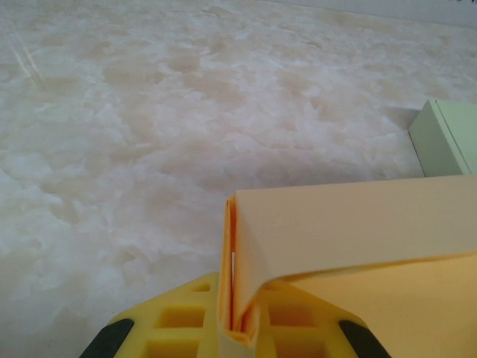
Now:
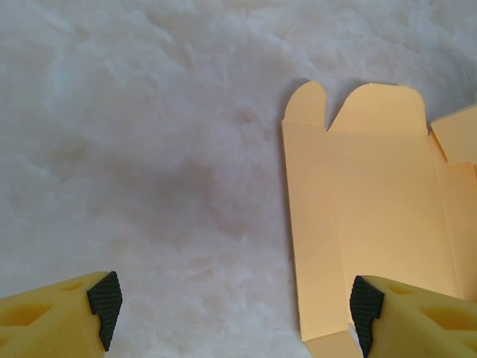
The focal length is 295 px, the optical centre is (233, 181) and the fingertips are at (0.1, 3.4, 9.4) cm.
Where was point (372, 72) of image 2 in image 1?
[263, 179]
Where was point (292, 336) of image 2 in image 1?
out of view
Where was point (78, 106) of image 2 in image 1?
out of view
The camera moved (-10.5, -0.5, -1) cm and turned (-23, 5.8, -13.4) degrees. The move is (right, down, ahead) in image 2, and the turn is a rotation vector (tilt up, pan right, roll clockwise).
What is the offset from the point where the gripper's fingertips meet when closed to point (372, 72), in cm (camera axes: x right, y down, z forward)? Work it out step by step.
In image 1: (263, 179)
Lens distortion: small
Without the rotation = (263, 179) rotated by (23, -5.8, 13.4) degrees = (248, 59)
Parallax in x = 248 − 372 = -124 px
Pixels from centre = 248 − 233 = 15 px
Depth = (focal length × move right − pixels from centre × move ahead) / parallax = (295 × (-10.5) − 15 × (-1)) / (-124) = (-3097.5 − (-15)) / (-124) = -3082.5 / (-124) = 24.9 cm
Right of the camera ≈ 11.8 cm
Down from the camera ≈ -9.3 cm
Offset = (right, down, depth) − fingertips = (11.8, -9.3, 24.9) − (0.1, 3.4, 9.4) = (11.7, -12.7, 15.5) cm
If I closed now, would that point be between the fingertips? no
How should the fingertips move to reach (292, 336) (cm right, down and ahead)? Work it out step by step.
In image 1: out of view, so can't triangulate
Estimated depth ≈ 18.9 cm
Right of the camera ≈ 3.8 cm
Down from the camera ≈ 10.1 cm
Offset = (right, down, depth) − fingertips = (3.8, 10.1, 18.9) − (0.1, 3.4, 9.4) = (3.7, 6.7, 9.5) cm
If I closed now, would that point be between the fingertips? no
